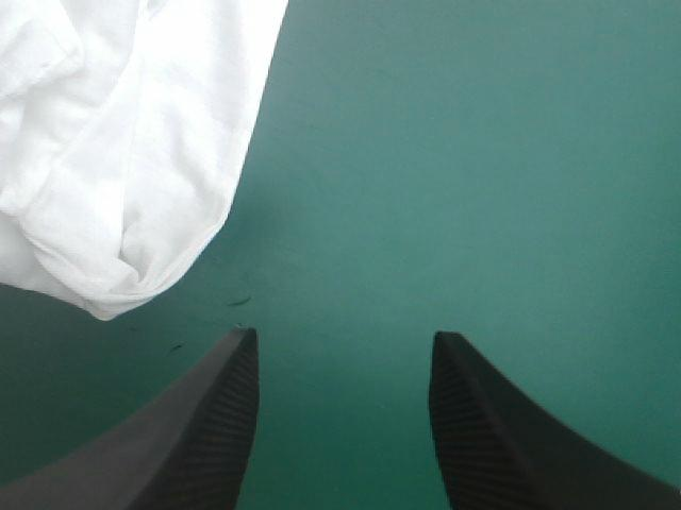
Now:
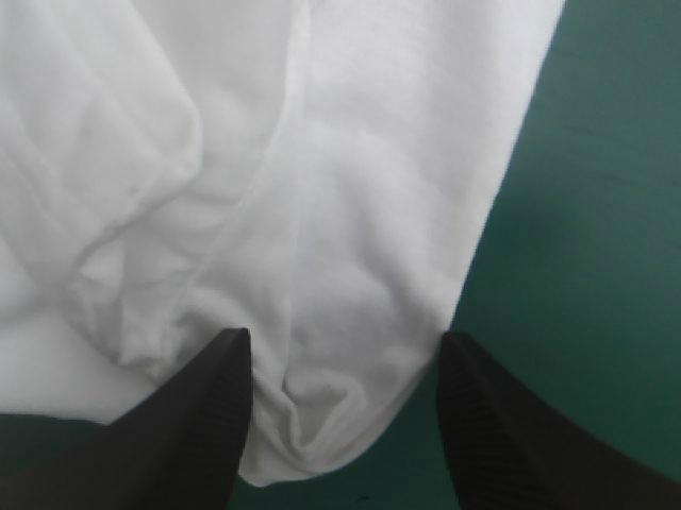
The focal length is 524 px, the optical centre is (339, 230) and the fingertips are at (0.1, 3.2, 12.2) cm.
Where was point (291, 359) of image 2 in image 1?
[126, 229]
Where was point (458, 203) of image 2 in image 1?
[232, 132]
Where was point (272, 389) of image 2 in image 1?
[112, 250]
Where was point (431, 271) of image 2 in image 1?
[218, 172]
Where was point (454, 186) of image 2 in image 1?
[230, 123]
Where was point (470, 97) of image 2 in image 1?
[237, 73]
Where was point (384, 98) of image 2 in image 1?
[193, 71]
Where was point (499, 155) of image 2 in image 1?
[255, 105]
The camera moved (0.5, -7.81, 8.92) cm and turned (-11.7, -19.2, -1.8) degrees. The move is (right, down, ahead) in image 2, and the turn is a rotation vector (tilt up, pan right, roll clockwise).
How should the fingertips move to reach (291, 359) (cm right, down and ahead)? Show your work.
Match in image 1: (126, 229)
Lens distortion: small
With the camera's turn undone = (126, 229) rotated by (11.7, 19.2, 1.8) degrees = (312, 120)
Parallax in y = 120 - 359 = -239 px
Pixels from centre = 120 - 230 = -110 px
Depth = (focal length × move down - pixels from centre × move ahead) / parallax = (524 × (-7.81) - (-110) × 8.92) / (-239) = (-4092.44 - (-981.2)) / (-239) = -3111.24 / (-239) = 13.0 cm
Right of the camera = (x - centre x) × depth / focal length = (291 - 339) × 13.0 / 524 = -1.2 cm
Down from the camera = (y - centre y) × depth / focal length = (359 - 230) × 13.0 / 524 = 3.2 cm
From the fingertips = (right, down, depth) - fingertips = (-1.2, 3.2, 13.0) - (0.1, 3.2, 12.2) = (-1.3, 0.0, 0.8) cm
Between the fingers? maybe
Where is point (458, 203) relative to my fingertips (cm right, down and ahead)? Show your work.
Match in image 1: (232, 132)
Lens distortion: small
With the camera's turn undone = (232, 132) rotated by (11.7, 19.2, 1.8) degrees = (414, 15)
Parallax in y = 15 - 203 = -188 px
Pixels from centre = 15 - 230 = -215 px
Depth = (focal length × move down - pixels from centre × move ahead) / parallax = (524 × (-7.81) - (-215) × 8.92) / (-188) = (-4092.44 - (-1917.8)) / (-188) = -2174.64 / (-188) = 11.6 cm
Right of the camera = (x - centre x) × depth / focal length = (458 - 339) × 11.6 / 524 = 2.6 cm
Down from the camera = (y - centre y) × depth / focal length = (203 - 230) × 11.6 / 524 = -0.6 cm
From the fingertips = (right, down, depth) - fingertips = (2.6, -0.6, 11.6) - (0.1, 3.2, 12.2) = (2.5, -3.8, -0.6) cm
Between the fingers? no
